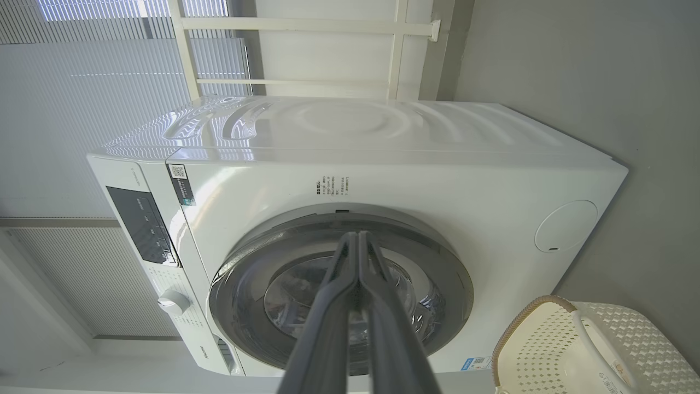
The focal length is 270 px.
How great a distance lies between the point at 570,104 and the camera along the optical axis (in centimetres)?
45.9

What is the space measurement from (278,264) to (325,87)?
29.20 inches

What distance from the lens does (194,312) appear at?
0.519m

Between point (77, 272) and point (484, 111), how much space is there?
191.9cm

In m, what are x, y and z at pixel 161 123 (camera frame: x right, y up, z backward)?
(-0.335, 0.128, -0.458)

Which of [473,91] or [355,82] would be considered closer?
[473,91]

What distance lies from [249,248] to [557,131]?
1.815ft

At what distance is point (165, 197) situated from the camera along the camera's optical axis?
1.225 feet

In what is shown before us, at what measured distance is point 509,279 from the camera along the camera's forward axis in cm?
45.3

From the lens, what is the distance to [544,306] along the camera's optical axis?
0.392 meters

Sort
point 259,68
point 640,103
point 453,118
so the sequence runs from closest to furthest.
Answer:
point 640,103
point 453,118
point 259,68

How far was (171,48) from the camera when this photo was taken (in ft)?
2.828

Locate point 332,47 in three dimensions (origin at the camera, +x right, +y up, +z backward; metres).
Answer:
(-0.063, 0.506, -0.898)

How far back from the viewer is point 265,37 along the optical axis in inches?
34.55

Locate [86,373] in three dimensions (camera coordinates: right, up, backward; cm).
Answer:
(-142.2, -95.2, -130.9)

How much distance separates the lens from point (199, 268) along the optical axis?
449 millimetres

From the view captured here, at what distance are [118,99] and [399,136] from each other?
1089 mm

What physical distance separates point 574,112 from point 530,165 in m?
0.212

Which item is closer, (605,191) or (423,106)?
(605,191)

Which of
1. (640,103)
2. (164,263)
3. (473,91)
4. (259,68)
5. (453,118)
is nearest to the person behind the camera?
(640,103)

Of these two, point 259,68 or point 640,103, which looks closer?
point 640,103

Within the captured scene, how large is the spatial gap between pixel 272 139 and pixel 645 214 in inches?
21.10

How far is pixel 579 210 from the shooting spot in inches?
14.74
